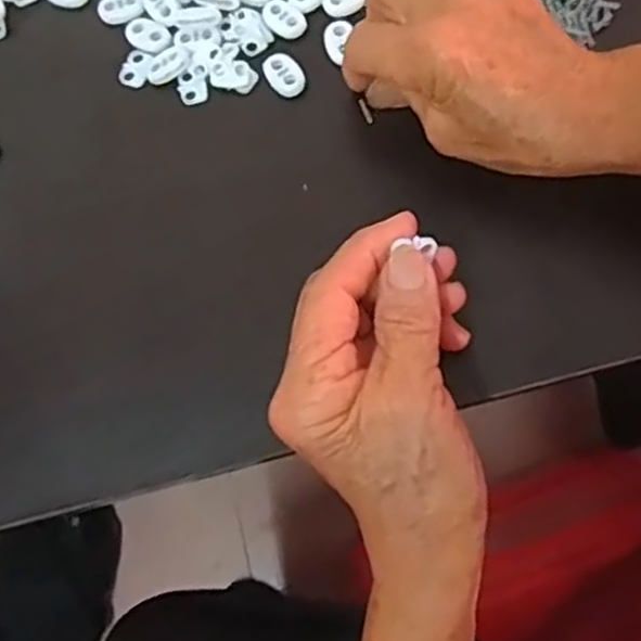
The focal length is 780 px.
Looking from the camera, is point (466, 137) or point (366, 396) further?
point (466, 137)

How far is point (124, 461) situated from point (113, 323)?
0.06 m

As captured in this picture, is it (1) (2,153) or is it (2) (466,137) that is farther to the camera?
(1) (2,153)

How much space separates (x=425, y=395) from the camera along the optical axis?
0.850 feet

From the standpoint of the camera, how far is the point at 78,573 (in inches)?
41.70

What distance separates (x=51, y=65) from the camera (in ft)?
1.22

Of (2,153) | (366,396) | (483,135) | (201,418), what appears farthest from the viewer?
(2,153)

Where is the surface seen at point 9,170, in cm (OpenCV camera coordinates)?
(-14.3, -7.0, 36.5)

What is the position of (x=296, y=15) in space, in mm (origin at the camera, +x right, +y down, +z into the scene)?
(-11, -145, 362)

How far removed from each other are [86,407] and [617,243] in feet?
1.00

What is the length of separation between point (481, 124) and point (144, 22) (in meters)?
0.18

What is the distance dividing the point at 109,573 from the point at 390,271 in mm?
911

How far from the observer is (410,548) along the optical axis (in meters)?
0.27

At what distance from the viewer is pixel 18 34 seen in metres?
0.38

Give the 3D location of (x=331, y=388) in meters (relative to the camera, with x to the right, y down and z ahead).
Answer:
(0.004, 0.022, 0.260)

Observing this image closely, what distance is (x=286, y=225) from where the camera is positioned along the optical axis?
34.8 cm

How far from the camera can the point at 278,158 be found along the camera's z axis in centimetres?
35.4

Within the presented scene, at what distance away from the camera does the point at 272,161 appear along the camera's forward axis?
354mm

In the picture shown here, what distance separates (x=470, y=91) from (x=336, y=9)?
0.385 ft

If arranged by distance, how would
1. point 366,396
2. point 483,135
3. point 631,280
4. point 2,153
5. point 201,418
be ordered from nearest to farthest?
1. point 366,396
2. point 483,135
3. point 201,418
4. point 2,153
5. point 631,280

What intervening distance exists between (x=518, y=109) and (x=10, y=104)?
0.24 m

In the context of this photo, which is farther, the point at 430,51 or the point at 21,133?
the point at 21,133

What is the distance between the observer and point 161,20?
366 millimetres
